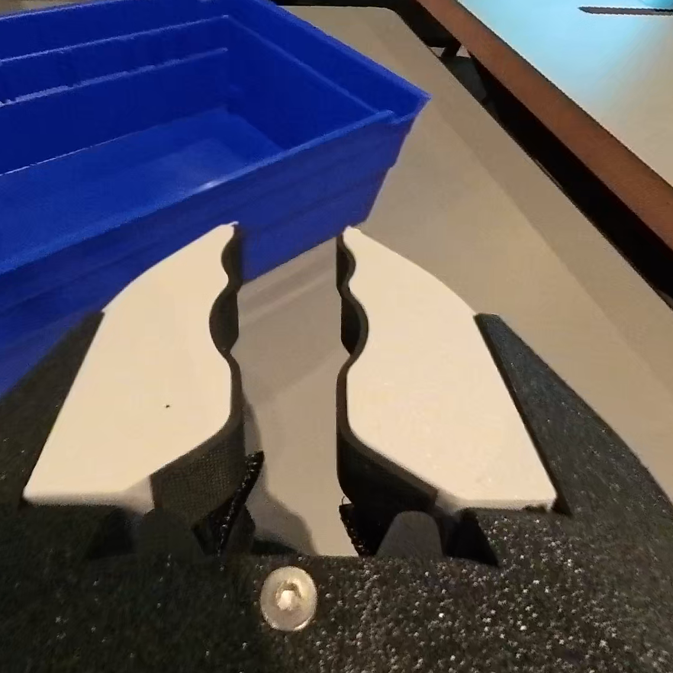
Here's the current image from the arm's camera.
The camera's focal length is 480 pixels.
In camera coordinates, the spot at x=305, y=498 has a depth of 9.3 inches.
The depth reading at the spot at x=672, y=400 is 12.2 inches.
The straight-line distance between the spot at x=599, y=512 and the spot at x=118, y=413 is 2.6 inches.
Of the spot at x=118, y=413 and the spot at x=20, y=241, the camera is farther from the spot at x=20, y=241.
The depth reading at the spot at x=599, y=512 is 2.7 inches.
